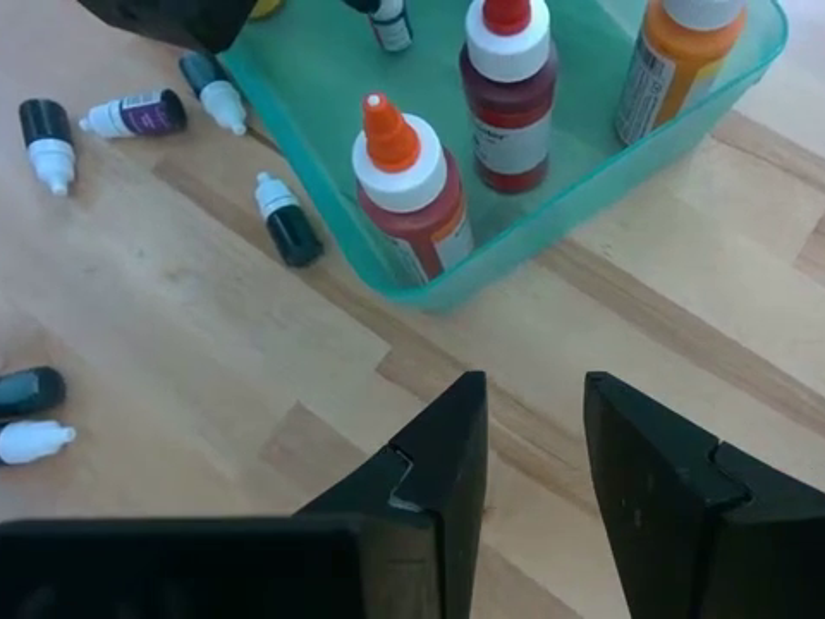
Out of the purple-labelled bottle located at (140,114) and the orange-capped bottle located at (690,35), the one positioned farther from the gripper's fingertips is the purple-labelled bottle.
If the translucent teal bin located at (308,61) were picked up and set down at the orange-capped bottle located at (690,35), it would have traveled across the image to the right.
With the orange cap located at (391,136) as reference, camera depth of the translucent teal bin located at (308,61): farther.
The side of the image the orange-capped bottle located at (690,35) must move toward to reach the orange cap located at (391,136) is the left.
